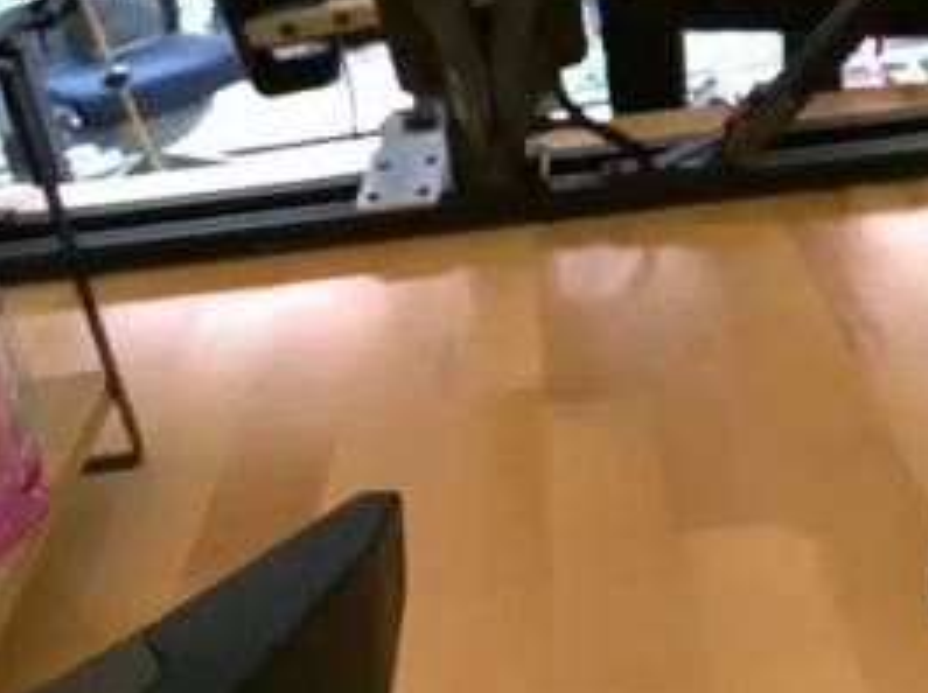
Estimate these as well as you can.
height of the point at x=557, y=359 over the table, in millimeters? 0 millimetres
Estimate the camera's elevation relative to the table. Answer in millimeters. 280 millimetres
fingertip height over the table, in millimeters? 207 millimetres
